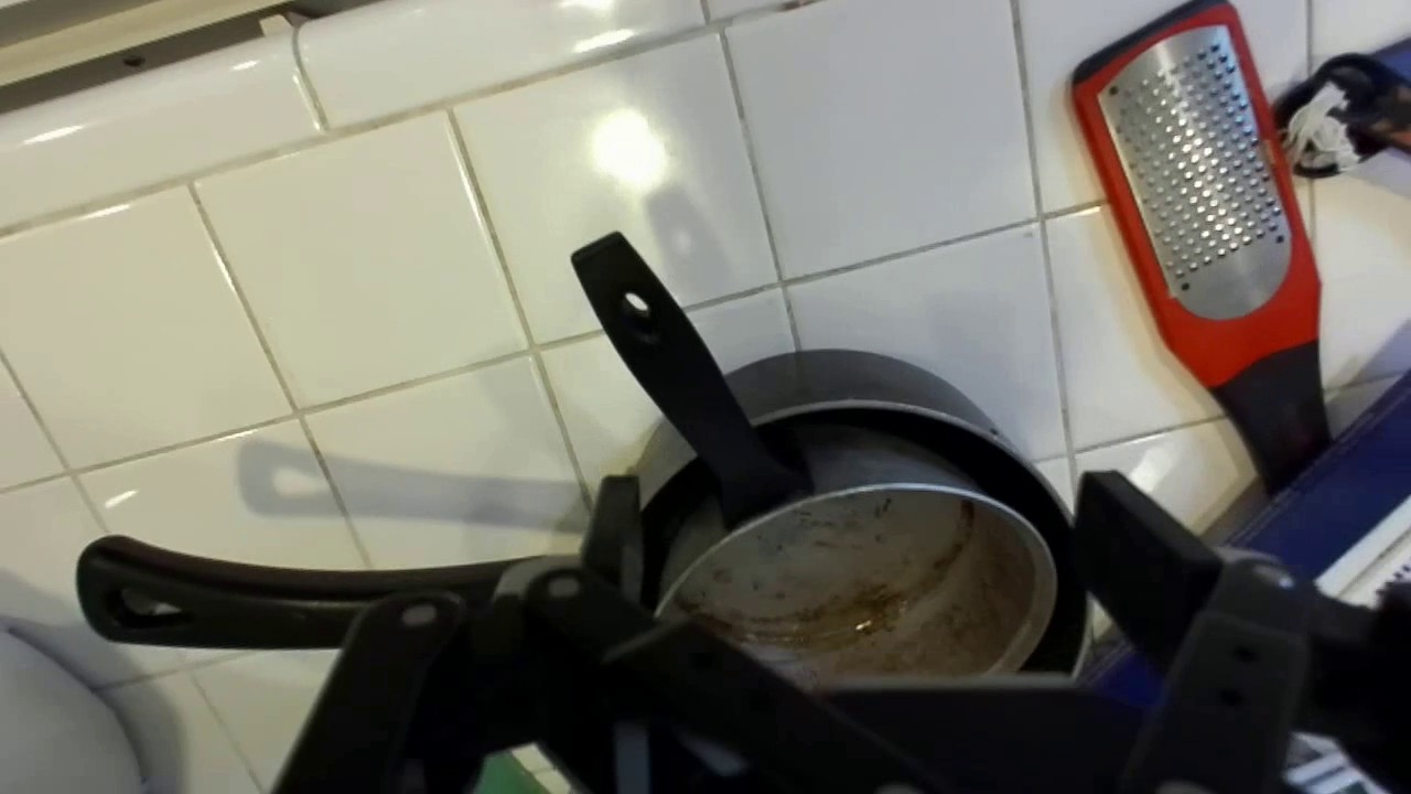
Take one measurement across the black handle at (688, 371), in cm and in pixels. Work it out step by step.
Physical size ≈ 2.2 cm
Edges: (649, 397), (712, 356)
Apparent size = √((712 - 649)² + (397 - 356)²) = 75 px
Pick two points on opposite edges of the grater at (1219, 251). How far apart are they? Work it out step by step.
Physical size ≈ 6.8 cm
Edges: (1139, 278), (1303, 223)
Apparent size = √((1303 - 1139)² + (278 - 223)²) = 173 px
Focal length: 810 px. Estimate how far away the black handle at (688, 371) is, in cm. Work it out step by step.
Depth = focal length × physical size / apparent size = 810 × 2.2 / 75 = 23.8 cm
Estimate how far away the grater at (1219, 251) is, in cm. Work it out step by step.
Depth = focal length × physical size / apparent size = 810 × 6.8 / 173 = 31.8 cm
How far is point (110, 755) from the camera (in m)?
0.401
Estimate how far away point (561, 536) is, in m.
0.387
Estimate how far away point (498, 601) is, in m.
0.120
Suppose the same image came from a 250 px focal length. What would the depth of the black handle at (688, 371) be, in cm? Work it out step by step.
Depth = focal length × physical size / apparent size = 250 × 2.2 / 75 = 7.3 cm
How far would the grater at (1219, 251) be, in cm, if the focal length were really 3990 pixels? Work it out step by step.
Depth = focal length × physical size / apparent size = 3990 × 6.8 / 173 = 156.8 cm
